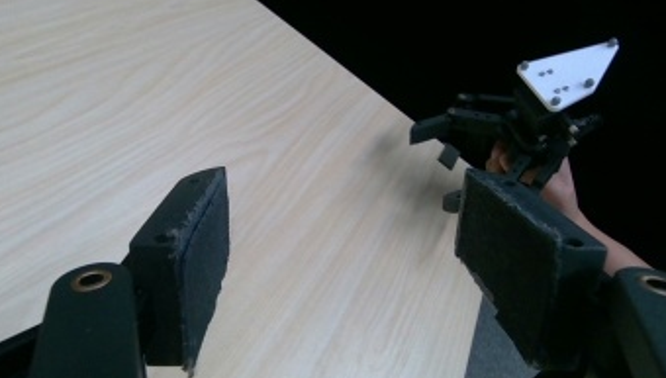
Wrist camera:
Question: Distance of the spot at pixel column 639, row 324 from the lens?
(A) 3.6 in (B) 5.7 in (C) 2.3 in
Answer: (C)

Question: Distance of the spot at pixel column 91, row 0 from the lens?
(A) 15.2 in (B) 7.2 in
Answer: (A)

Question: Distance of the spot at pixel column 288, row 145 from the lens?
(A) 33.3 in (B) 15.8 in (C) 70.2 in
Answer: (B)

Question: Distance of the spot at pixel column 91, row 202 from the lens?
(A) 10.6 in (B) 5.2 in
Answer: (A)

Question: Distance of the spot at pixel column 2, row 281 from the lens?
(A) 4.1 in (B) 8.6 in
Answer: (B)

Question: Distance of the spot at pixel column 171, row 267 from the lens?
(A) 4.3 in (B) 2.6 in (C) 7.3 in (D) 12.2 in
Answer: (B)

